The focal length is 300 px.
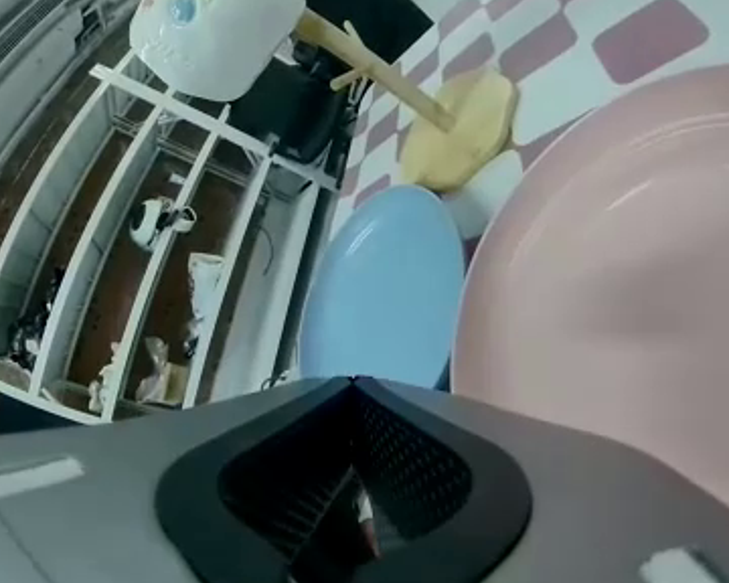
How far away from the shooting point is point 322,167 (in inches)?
85.09

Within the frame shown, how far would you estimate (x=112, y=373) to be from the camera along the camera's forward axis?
134.8 cm

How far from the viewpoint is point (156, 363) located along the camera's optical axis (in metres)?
1.538

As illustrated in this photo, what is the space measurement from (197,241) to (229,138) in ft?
2.713

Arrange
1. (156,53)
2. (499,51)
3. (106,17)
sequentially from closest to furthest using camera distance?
(156,53), (499,51), (106,17)

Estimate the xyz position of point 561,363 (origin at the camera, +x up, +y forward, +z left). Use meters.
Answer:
(-0.044, 0.158, -0.110)

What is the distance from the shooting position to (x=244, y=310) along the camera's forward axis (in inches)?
88.69

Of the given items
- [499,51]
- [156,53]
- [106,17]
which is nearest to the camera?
[156,53]

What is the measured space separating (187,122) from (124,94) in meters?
0.569

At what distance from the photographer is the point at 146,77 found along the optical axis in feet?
6.087

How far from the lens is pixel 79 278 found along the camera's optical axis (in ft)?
4.787

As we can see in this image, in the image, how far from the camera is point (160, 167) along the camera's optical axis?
199.4 cm

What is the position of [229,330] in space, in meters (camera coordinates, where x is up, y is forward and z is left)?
(-0.314, 2.180, 0.986)

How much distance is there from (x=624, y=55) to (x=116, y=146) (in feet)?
9.346

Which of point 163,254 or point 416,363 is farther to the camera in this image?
point 163,254

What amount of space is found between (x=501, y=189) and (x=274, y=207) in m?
2.506

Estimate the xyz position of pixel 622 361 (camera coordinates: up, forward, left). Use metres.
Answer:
(-0.041, 0.132, -0.130)

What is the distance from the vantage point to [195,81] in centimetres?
14.8

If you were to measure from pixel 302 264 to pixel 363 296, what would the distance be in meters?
2.040

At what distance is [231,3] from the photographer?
110mm

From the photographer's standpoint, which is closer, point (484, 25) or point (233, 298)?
point (484, 25)

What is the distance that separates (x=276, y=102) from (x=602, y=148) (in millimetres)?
2101
